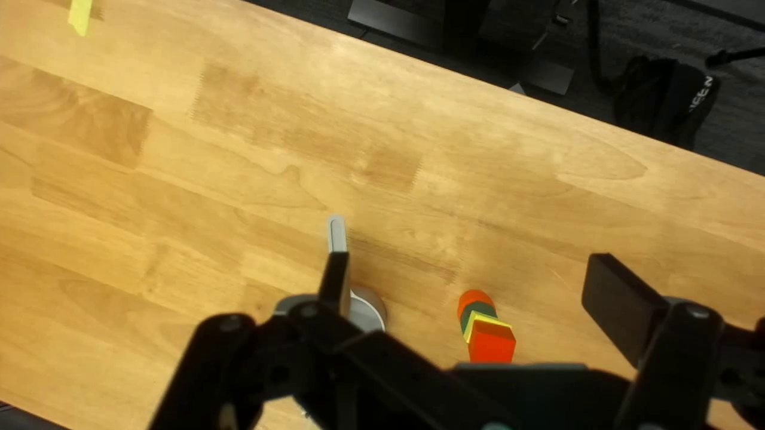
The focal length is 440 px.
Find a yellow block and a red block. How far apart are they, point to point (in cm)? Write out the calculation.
Yellow block: at (476, 317), depth ≈ 39.8 cm
Red block: at (492, 339), depth ≈ 36.4 cm
Offset across the image ≈ 1.3 cm
Depth offset = 39.8 - 36.4 = 3.4 cm
Total distance = sqrt(offset across the image^2 + depth offset^2) = sqrt(1.3^2 + 3.4^2) = 3.6 cm
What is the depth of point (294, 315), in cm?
11.2
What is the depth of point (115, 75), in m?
0.518
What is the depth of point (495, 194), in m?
0.485
